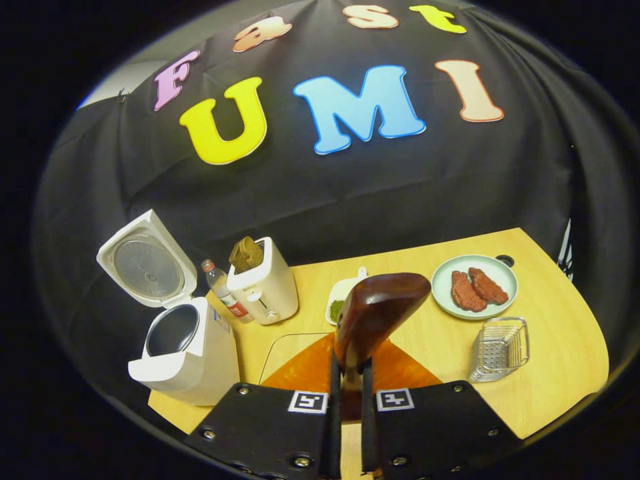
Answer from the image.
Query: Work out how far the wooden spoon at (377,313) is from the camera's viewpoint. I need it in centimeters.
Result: Approximately 6.5 centimeters.
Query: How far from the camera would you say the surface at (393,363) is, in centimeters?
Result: Approximately 8.8 centimeters.
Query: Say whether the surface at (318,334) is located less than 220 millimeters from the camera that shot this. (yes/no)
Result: No.
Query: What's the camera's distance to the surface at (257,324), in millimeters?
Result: Approximately 517 millimeters.
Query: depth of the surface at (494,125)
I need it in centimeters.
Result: Approximately 40.0 centimeters.
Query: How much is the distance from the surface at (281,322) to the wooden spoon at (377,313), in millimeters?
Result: Approximately 497 millimeters.
